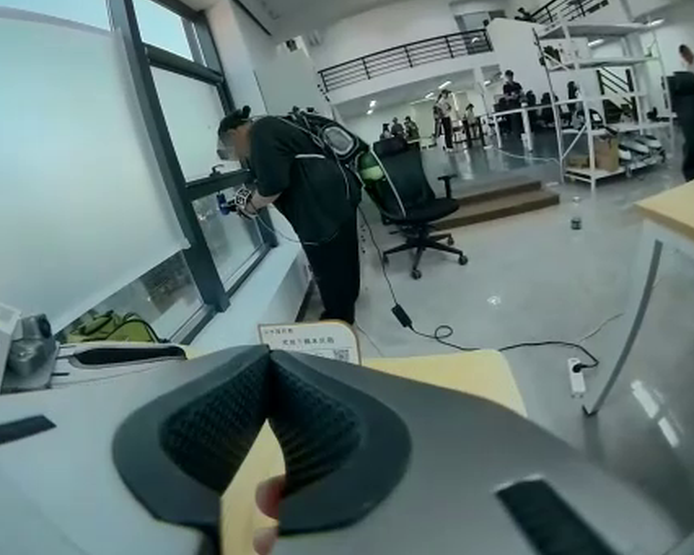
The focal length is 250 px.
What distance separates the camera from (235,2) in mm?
1163

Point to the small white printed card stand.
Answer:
(310, 339)

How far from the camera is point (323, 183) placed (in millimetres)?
1035

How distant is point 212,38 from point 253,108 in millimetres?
758

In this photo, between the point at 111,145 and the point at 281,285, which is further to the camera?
the point at 281,285

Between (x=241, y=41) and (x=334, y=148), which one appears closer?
(x=334, y=148)

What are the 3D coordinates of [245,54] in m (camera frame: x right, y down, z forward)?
(-0.669, -1.680, 1.273)

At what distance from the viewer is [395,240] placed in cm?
242.0

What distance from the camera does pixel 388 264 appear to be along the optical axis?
2.083 meters

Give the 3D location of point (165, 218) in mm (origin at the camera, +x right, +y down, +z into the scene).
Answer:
(-858, -258, 940)

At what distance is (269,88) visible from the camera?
1.437 metres

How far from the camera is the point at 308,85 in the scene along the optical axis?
4.765 ft

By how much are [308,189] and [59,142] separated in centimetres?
103.6

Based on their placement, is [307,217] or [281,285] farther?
[281,285]

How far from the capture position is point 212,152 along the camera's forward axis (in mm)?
1303

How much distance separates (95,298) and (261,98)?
5.630 feet

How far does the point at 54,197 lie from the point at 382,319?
1666 millimetres

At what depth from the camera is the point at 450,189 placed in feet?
6.126
